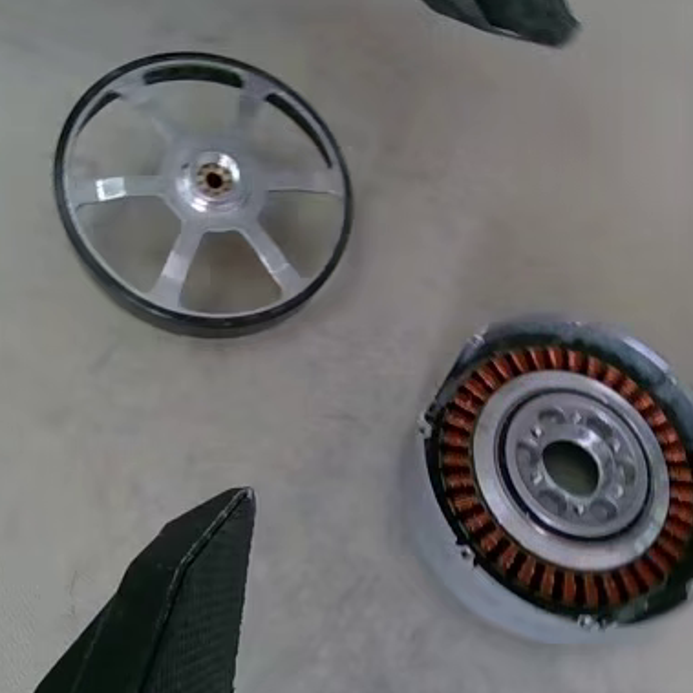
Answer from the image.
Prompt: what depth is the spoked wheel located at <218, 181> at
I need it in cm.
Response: That's 21.3 centimetres.

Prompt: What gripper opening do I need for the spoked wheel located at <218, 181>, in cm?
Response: Approximately 8.6 centimetres.

